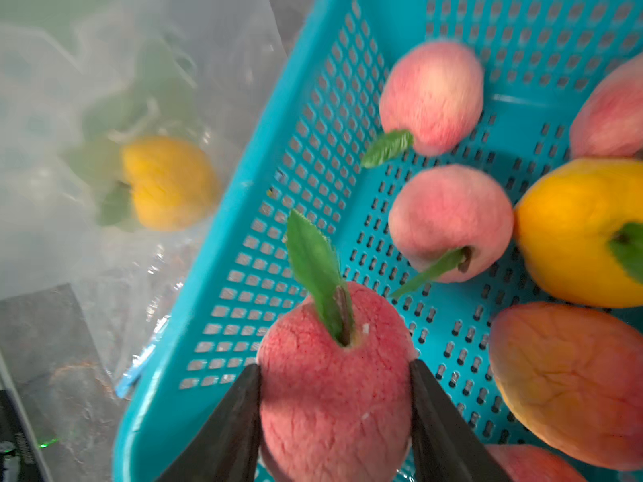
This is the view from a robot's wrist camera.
[INFO] estimated depth of point (318,295): 0.089 m
[INFO] point (492,186)–the red peach at (333,375) distance: 0.133 m
[INFO] direct distance point (318,295)–point (372,188): 0.166 m
[INFO] estimated 3D distance, point (351,101) to point (311,209): 0.081 m
[INFO] proximity winner point (372,188) vs the red peach at (333,375): the red peach at (333,375)
[INFO] 3D dist point (321,109) to point (234,312): 0.136 m
